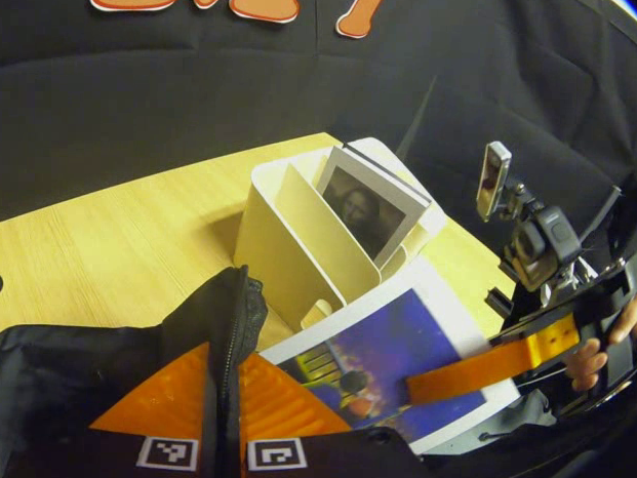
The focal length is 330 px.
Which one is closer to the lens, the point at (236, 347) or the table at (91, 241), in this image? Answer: the point at (236, 347)
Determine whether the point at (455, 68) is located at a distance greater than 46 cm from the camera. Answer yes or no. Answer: yes
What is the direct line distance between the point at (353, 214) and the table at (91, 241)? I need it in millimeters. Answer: 454 mm
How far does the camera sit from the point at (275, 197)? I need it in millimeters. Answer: 551 mm
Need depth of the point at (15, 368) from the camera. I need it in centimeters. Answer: 22.3 cm
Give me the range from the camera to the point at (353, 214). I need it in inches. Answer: 20.8 in
